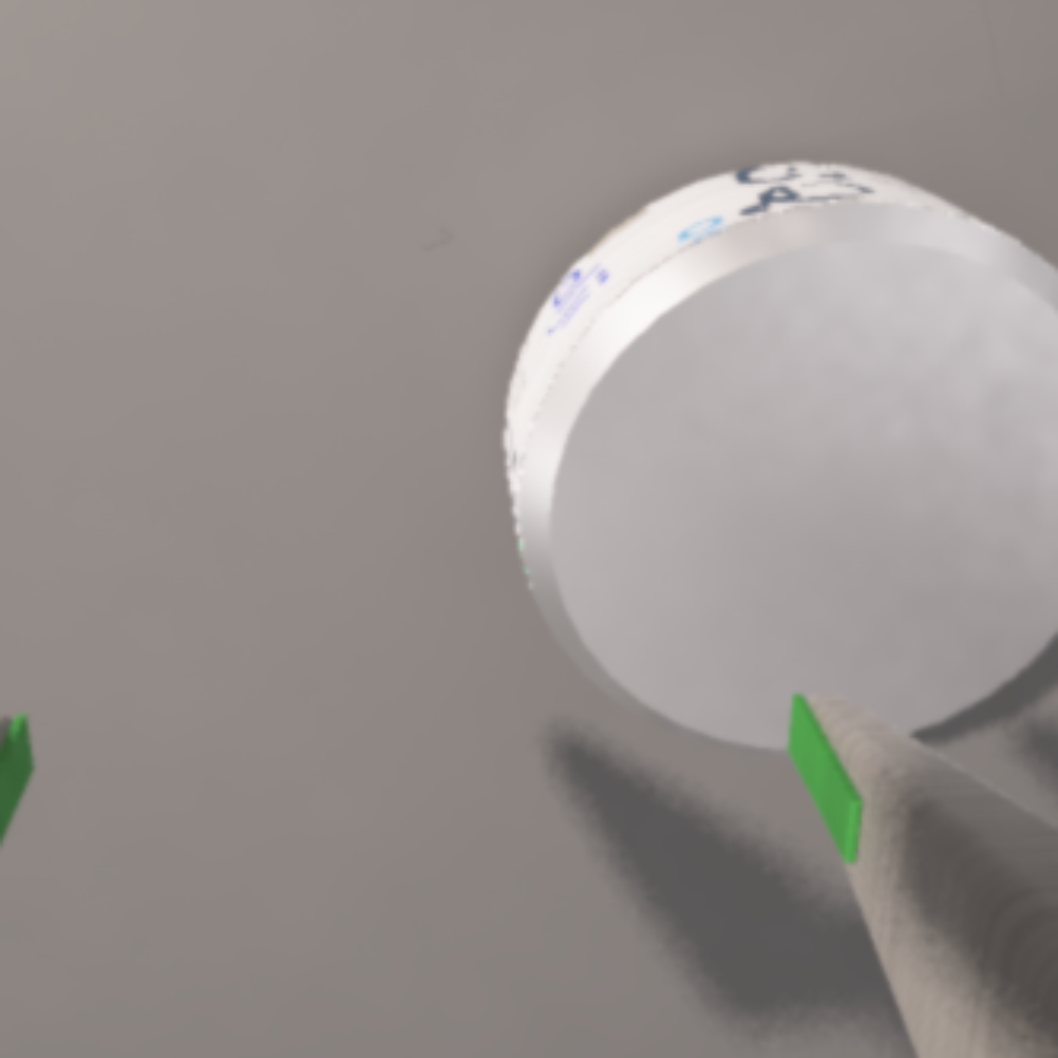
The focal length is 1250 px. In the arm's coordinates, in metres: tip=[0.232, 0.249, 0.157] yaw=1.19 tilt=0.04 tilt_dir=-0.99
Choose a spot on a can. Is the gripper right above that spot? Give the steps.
Can: pixel (812, 454)
Spot straight below the gripper: (413, 386)
Gap right in the image: about 0.054 m
Gap up in the image: about 0.003 m
Image right, in the arm's axes = (cos(yaw), sin(yaw)) = (cos(1.19), sin(1.19)) = (0.372, 0.928)
Image up, in the arm's axes = (-sin(yaw), cos(yaw)) = (-0.928, 0.372)
Move = gap right * image right + gap up * image up = 0.054 * (0.372, 0.928) + 0.003 * (-0.928, 0.372) = (0.017, 0.051) m
Target = tip + move = (0.232, 0.249) + (0.017, 0.051) = (0.249, 0.300) m
Length of the move = sqrt(0.017^2 + 0.051^2) = 0.054 m
Lined up (within 0.02 m)? 0.054 >= 0.02, so no
